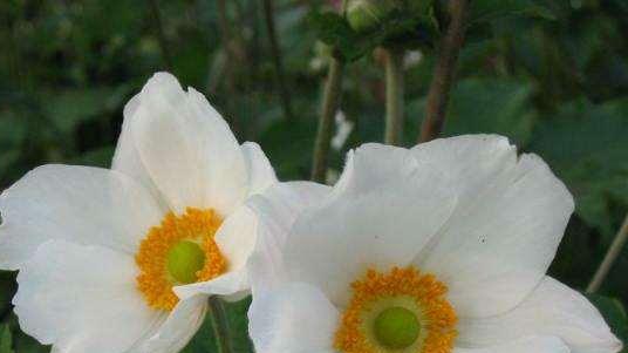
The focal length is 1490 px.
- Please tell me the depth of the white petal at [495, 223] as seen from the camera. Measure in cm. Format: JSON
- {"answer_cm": 28.6}
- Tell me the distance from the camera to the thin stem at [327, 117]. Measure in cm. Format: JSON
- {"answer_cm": 35.6}
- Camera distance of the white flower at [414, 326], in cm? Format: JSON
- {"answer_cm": 29.5}
